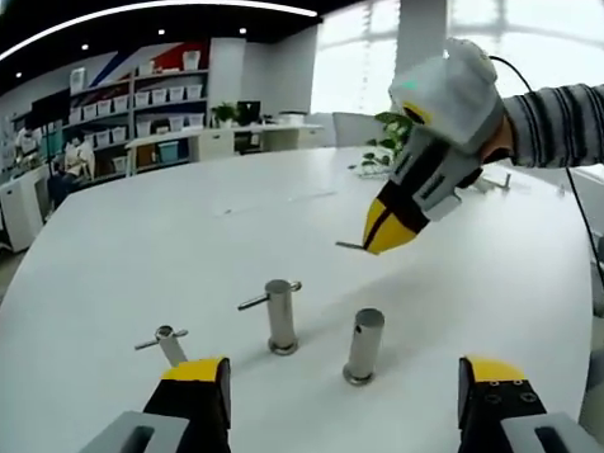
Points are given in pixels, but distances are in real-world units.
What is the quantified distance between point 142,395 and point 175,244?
0.261 m

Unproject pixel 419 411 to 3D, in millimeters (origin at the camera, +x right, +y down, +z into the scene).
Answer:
(83, 137, 150)

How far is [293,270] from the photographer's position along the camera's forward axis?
329 millimetres

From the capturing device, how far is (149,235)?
16.41 inches

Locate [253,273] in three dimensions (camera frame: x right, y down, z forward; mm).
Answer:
(-60, 56, 323)

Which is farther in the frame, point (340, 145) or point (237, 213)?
point (340, 145)

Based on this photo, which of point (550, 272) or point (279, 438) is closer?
point (279, 438)

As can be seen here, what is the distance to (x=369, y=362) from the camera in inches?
6.82

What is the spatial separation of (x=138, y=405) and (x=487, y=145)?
350 mm

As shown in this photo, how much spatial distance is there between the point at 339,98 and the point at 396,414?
4014mm

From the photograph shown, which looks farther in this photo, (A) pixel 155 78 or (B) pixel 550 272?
(A) pixel 155 78

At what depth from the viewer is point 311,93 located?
13.479ft

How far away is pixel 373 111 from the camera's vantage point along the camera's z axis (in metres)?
3.134

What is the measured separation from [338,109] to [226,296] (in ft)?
12.706

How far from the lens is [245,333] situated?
0.763 ft

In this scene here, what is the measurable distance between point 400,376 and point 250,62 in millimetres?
5854

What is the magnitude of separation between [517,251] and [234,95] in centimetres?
525.0

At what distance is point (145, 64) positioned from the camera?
11.697 feet

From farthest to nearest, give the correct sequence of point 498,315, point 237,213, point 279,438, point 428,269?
1. point 237,213
2. point 428,269
3. point 498,315
4. point 279,438

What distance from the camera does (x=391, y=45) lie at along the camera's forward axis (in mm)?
2654

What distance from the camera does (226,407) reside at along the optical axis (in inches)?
3.13

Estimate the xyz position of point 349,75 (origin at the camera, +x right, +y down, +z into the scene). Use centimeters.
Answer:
(60.2, -214.7, 334.6)

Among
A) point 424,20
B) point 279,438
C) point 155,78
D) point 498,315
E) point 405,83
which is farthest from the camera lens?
point 155,78
